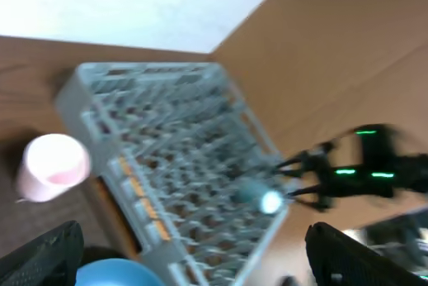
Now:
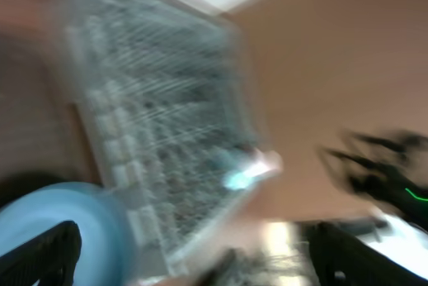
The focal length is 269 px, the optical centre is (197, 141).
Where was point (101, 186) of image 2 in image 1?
[140, 249]
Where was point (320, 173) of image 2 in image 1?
hidden
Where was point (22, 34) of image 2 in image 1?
[45, 129]
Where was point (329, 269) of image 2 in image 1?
on the gripper
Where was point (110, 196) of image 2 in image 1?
[151, 253]
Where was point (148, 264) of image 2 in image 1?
out of view
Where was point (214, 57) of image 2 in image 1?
[220, 91]
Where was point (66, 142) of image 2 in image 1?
[100, 213]
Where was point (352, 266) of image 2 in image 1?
on the gripper
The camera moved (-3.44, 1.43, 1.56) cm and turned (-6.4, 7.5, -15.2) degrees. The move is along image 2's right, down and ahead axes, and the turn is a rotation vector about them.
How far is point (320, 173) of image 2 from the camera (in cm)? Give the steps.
In image 1: hidden, so can't triangulate
Estimated depth: about 90.6 cm
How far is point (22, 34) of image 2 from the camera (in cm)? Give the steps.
In image 1: (45, 129)
Lens distortion: small
Corrected for the turn = (45, 129) rotated by (6.4, -7.5, 15.2) degrees = (5, 47)
Parallax in x = 5 - 22 = -17 px
Pixels from centre = 5 - 197 = -192 px
Depth = (focal length * move right - pixels from centre * move ahead) / parallax = (269 * (-3.44) - (-192) * 1.56) / (-17) = (-925.36 - (-299.52)) / (-17) = -625.84 / (-17) = 36.8 cm
